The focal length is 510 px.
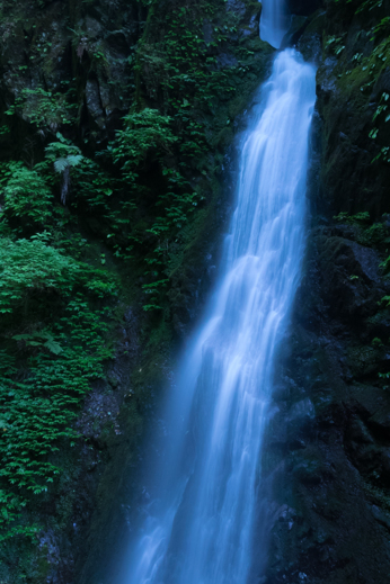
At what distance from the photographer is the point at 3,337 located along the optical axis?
7.90 meters

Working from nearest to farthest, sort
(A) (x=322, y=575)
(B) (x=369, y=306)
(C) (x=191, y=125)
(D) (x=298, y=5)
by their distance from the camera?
(A) (x=322, y=575)
(B) (x=369, y=306)
(C) (x=191, y=125)
(D) (x=298, y=5)

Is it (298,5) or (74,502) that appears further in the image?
(298,5)

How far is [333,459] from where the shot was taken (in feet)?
17.9

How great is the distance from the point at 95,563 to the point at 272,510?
2409 millimetres

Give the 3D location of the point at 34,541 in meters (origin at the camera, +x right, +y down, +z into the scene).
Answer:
(-2.00, 3.13, 6.11)

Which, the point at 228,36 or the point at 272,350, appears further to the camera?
the point at 228,36

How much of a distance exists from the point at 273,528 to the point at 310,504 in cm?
47

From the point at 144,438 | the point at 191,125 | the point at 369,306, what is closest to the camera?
the point at 369,306

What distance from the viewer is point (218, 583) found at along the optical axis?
5347mm

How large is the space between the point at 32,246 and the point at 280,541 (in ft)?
18.8

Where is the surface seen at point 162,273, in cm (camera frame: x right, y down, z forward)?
(-54, -26, 851)

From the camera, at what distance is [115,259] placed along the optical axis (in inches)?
357

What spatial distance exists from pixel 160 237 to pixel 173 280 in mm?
908

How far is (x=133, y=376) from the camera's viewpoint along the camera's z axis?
7787mm

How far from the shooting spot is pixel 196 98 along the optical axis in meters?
9.78

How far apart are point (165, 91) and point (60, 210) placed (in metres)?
2.88

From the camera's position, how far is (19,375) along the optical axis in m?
7.50

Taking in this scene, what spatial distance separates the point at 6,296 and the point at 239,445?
4258 millimetres

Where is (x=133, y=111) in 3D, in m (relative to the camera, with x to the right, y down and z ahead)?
(-1.10, -3.16, 9.38)

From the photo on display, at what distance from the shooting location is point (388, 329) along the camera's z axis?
18.3 feet

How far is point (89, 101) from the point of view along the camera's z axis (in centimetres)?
962

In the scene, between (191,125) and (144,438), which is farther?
(191,125)
